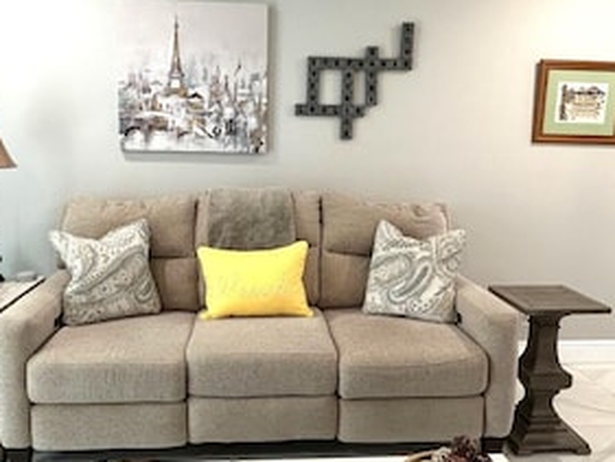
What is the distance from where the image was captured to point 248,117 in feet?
10.0

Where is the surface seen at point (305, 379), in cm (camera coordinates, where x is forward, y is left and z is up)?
(228, 2, -57)

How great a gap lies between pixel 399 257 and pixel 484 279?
0.93 meters

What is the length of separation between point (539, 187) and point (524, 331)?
865mm

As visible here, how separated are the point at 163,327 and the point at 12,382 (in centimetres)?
61

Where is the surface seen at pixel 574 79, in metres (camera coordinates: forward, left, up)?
(3.24, -1.47, 0.85)

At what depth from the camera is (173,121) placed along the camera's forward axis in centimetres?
302

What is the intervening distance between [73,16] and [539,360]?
2810 millimetres

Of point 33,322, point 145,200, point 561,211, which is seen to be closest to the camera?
point 33,322

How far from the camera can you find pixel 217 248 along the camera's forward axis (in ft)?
9.08

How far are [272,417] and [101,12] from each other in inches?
85.7

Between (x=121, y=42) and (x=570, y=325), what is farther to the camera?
(x=570, y=325)

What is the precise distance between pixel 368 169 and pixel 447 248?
2.42 ft

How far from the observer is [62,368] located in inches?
84.7

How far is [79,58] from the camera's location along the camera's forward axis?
9.67 ft

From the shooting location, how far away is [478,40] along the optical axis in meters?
3.17

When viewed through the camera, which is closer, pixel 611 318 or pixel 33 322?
pixel 33 322

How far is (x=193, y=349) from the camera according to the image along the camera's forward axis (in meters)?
2.28

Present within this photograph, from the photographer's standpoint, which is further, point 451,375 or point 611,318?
point 611,318

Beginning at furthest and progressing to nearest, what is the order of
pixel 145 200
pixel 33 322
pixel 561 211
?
pixel 561 211, pixel 145 200, pixel 33 322

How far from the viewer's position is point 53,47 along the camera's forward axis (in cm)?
292

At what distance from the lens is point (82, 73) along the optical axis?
296 cm

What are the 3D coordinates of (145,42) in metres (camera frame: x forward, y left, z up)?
(2.93, 0.85, 0.99)
